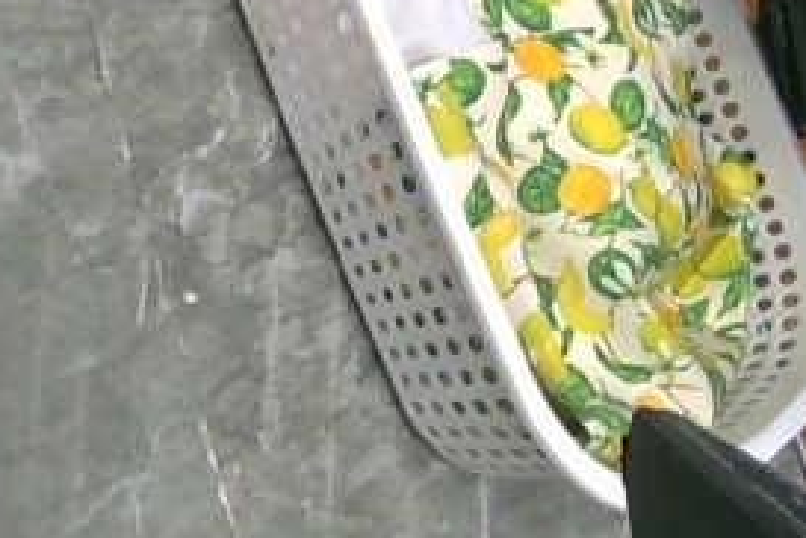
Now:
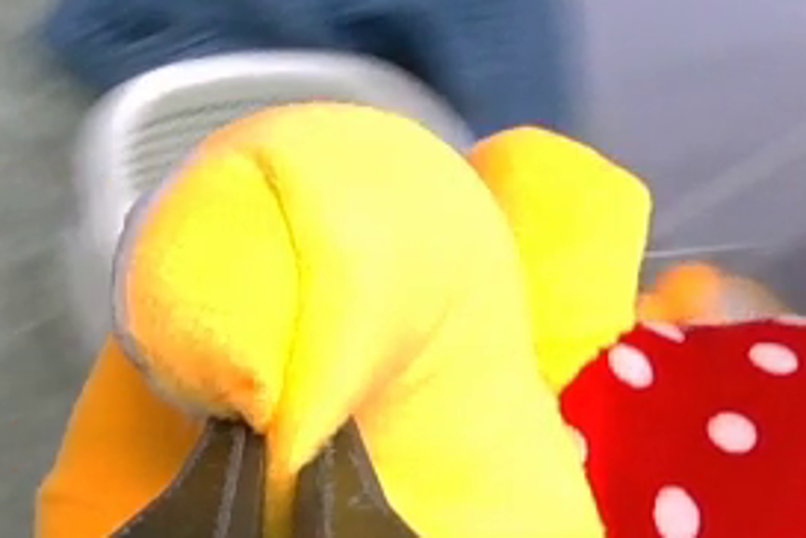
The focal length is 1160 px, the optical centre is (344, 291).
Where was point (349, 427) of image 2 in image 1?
moved
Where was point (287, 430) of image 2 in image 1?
moved
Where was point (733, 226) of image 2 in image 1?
out of view
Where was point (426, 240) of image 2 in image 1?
out of view
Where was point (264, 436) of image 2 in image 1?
moved
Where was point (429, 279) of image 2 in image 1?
out of view
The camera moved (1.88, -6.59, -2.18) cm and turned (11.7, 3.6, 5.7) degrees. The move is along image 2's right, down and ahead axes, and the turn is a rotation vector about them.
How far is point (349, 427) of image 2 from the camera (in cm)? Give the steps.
Same point in image 1: it moved, so can't triangulate
Estimated depth ≈ 13.2 cm
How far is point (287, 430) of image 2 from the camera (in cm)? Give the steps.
Same point in image 1: it moved, so can't triangulate
Estimated depth ≈ 12.6 cm
